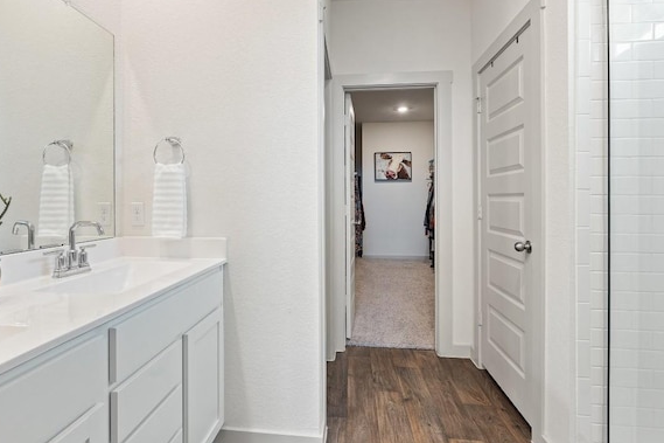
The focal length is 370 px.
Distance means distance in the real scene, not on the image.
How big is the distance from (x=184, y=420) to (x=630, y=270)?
1.75 m

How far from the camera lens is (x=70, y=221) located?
4.77ft

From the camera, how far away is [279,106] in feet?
5.47

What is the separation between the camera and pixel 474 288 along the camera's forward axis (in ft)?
8.97

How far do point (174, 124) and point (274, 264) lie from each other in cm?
82

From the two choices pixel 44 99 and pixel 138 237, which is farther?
pixel 138 237

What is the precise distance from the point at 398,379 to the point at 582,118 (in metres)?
1.82

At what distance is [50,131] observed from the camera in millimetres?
1378

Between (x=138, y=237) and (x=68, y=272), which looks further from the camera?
(x=138, y=237)

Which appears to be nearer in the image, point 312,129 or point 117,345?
point 117,345

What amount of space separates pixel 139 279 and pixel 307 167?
2.79 ft

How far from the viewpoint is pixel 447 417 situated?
6.58 feet

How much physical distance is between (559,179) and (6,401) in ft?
6.03

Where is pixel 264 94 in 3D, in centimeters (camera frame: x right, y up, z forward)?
(-31, 59, 167)

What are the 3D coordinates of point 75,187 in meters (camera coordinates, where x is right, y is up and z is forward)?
(-1.07, 0.14, 1.48)

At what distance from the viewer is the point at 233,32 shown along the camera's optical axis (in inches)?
66.0

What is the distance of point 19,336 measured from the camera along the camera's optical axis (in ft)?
2.29

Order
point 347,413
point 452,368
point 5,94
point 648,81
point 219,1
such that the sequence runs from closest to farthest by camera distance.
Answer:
point 5,94, point 648,81, point 219,1, point 347,413, point 452,368

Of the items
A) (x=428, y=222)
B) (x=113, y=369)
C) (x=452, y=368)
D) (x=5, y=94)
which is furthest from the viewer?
(x=428, y=222)

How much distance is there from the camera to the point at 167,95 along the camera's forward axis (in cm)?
171

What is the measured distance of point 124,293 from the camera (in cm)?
102

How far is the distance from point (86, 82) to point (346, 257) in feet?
6.46

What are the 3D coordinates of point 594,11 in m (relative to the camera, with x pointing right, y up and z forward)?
(1.01, 0.81, 1.44)
